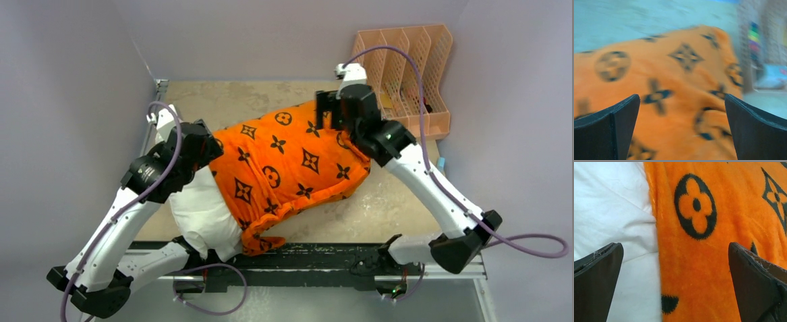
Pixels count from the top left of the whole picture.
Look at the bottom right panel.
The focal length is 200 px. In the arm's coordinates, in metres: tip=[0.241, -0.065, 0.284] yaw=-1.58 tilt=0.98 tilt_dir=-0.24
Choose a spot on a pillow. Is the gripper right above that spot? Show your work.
Pillow: pixel (587, 193)
Going straight down, the gripper lands at: (664, 245)
Offset right in the image ~ -0.065 m
Offset up in the image ~ 0.043 m
Image right, in the arm's axes = (cos(yaw), sin(yaw)) = (cos(-1.58), sin(-1.58)) = (-0.009, -1.000)
Image up, in the arm's axes = (-sin(yaw), cos(yaw)) = (1.000, -0.009)
Move = offset right * image right + offset up * image up = -0.065 * (-0.009, -1.000) + 0.043 * (1.000, -0.009) = (0.044, 0.065) m
Goal = tip + move = (0.241, -0.065) + (0.044, 0.065) = (0.285, 0.000) m
Length of the move = sqrt(0.044**2 + 0.065**2) = 0.078 m
Lined up (within 0.02 m)? 0.078 >= 0.02, so no
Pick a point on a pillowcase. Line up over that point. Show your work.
Pillowcase: pixel (763, 216)
Going straight down, the gripper lands at: (664, 245)
Offset right in the image ~ 0.111 m
Offset up in the image ~ 0.030 m
Image right, in the arm's axes = (cos(yaw), sin(yaw)) = (cos(-1.58), sin(-1.58)) = (-0.009, -1.000)
Image up, in the arm's axes = (-sin(yaw), cos(yaw)) = (1.000, -0.009)
Move = offset right * image right + offset up * image up = 0.111 * (-0.009, -1.000) + 0.030 * (1.000, -0.009) = (0.029, -0.111) m
Goal = tip + move = (0.241, -0.065) + (0.029, -0.111) = (0.270, -0.176) m
Length of the move = sqrt(0.029**2 + (-0.111)**2) = 0.115 m
Already lined up (within 0.02 m)? 0.115 >= 0.02, so no
